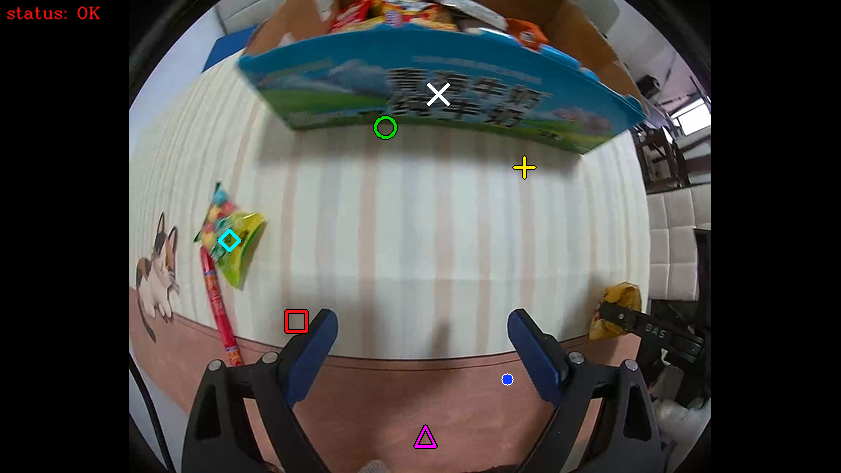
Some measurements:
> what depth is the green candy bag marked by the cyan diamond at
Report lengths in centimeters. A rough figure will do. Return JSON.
{"estimate_cm": 15}
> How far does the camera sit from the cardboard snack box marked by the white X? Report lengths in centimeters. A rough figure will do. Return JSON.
{"estimate_cm": 13}
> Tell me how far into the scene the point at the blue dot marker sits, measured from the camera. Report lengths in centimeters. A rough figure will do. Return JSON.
{"estimate_cm": 18}
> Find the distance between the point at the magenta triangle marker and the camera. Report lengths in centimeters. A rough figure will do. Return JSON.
{"estimate_cm": 18}
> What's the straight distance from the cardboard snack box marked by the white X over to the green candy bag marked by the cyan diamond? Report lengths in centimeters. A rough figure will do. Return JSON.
{"estimate_cm": 22}
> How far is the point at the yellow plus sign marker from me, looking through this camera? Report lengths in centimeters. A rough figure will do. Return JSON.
{"estimate_cm": 18}
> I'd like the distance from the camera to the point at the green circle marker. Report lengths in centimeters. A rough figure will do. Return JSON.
{"estimate_cm": 17}
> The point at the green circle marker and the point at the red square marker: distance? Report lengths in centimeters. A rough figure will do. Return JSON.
{"estimate_cm": 18}
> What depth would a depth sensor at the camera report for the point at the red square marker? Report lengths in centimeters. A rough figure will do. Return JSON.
{"estimate_cm": 17}
